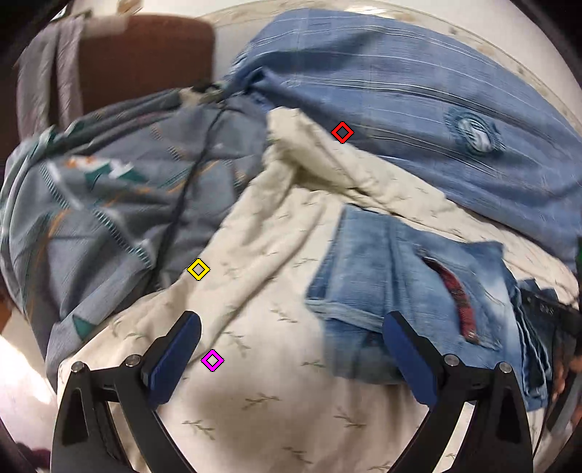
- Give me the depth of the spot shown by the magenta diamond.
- about 14.8 cm
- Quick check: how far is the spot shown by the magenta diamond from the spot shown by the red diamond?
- about 38.8 cm
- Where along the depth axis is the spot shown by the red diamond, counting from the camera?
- about 35.2 cm
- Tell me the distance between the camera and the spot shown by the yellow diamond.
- about 19.4 cm
